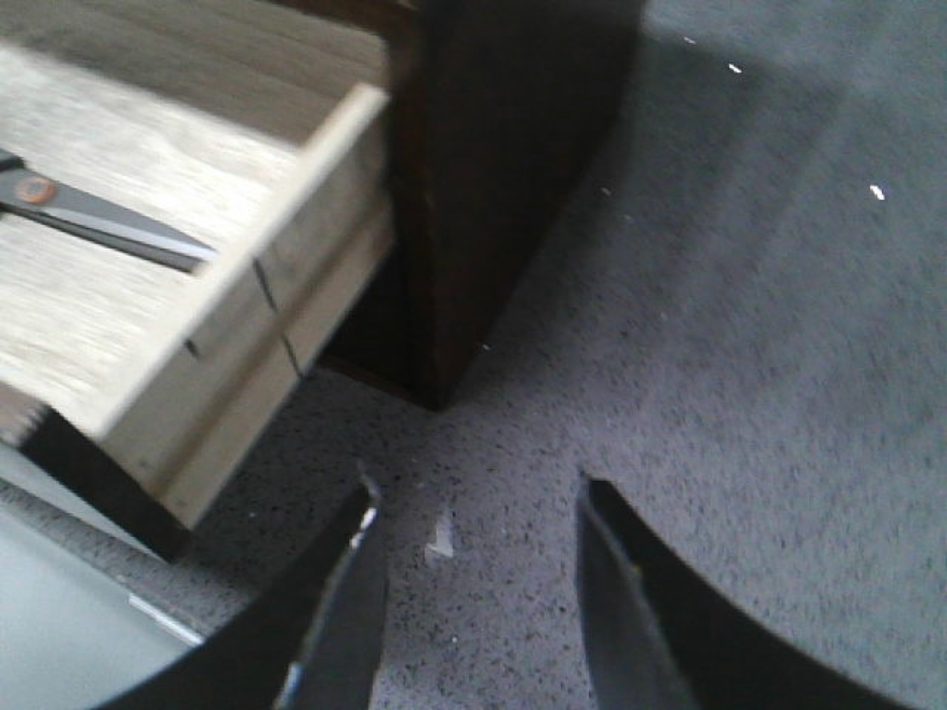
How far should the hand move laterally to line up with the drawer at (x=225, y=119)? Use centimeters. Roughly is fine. 10 centimeters to the left.
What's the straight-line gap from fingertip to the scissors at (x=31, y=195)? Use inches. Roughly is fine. I'd put it at 9 inches.
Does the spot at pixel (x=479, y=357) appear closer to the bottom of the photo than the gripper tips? No.
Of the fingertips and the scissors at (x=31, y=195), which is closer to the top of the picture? The scissors at (x=31, y=195) is nearer the top of the picture than the fingertips.
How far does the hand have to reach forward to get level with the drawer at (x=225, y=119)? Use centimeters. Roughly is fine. 20 centimeters or so.
